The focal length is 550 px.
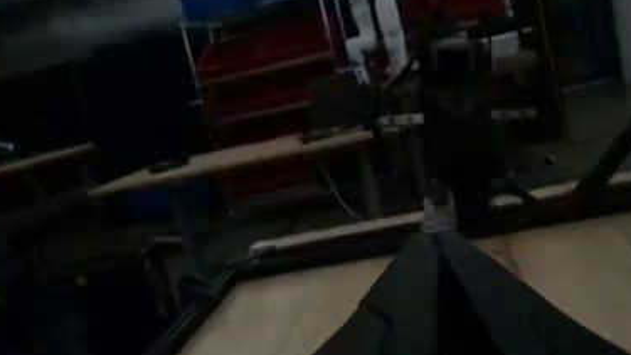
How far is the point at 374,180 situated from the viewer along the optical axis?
3149 millimetres

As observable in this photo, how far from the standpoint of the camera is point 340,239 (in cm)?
85.0

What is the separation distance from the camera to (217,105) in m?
4.11

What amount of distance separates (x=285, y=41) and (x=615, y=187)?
3.48 m

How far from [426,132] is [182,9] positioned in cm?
407.2

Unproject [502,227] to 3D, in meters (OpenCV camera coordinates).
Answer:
(0.260, 0.070, 0.733)

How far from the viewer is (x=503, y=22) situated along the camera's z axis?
2.86 meters

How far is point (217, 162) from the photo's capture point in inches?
125.01

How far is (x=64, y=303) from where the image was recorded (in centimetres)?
256.0

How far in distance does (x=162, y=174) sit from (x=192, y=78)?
1.40m

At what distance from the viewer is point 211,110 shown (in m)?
4.12

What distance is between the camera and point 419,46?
2.084 feet

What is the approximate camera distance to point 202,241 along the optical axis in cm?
391.4

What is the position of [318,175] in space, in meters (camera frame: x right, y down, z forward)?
(0.031, -0.012, 3.539)

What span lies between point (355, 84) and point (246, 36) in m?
1.35

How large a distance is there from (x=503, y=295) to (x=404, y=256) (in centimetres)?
2.2

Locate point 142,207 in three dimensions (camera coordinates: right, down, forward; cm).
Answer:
(-122.6, 21.5, 411.1)

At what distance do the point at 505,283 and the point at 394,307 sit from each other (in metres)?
0.02

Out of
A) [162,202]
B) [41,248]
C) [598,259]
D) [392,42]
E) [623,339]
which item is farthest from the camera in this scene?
[162,202]

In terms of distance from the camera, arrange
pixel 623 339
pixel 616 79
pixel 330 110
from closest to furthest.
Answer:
pixel 623 339, pixel 330 110, pixel 616 79

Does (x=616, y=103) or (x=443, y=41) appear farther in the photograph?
(x=616, y=103)

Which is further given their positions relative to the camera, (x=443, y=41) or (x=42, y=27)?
(x=42, y=27)

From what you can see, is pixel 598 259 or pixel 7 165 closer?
pixel 598 259
